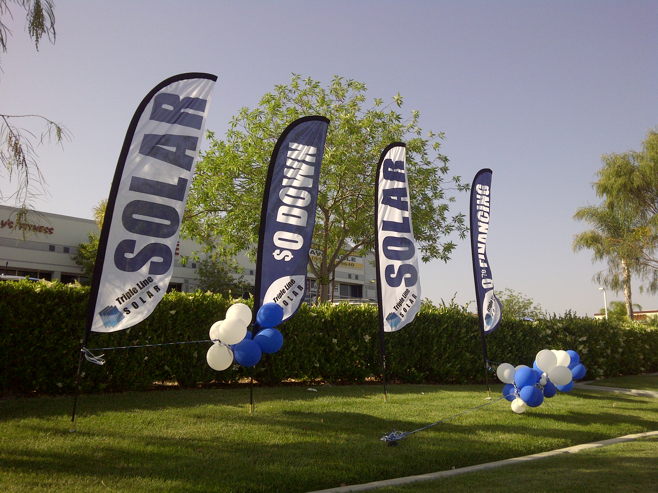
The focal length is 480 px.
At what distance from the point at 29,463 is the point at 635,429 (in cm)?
926

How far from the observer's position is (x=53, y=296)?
835cm

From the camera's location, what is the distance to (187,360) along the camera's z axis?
9.81m

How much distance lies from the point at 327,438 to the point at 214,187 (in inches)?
453

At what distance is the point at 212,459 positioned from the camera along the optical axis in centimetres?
530

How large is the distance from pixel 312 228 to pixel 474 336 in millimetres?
7397

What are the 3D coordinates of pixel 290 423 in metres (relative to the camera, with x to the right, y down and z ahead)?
(-0.58, 2.63, 7.16)

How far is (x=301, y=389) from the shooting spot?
10.6 metres

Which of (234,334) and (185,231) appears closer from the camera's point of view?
(234,334)

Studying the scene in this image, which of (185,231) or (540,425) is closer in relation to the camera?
(540,425)

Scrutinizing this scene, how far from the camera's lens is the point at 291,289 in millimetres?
8367

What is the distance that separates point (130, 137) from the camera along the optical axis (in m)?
6.64

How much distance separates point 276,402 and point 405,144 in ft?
20.0

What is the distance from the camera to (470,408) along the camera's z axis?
9.36 meters

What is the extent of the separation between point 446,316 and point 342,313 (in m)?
3.26

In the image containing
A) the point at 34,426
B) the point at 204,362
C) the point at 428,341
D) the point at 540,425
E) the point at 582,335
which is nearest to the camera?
the point at 34,426

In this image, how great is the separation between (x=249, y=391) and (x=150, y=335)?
220 centimetres

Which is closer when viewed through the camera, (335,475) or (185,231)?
(335,475)

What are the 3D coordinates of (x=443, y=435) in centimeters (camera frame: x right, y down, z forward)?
(169, 279, 710)

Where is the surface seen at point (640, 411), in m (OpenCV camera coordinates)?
(6.68, 3.55, 10.34)

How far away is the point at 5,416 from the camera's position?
21.4ft

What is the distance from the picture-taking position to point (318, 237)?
18.9 meters

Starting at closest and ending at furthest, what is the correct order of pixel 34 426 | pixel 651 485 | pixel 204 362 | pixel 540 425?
1. pixel 651 485
2. pixel 34 426
3. pixel 540 425
4. pixel 204 362
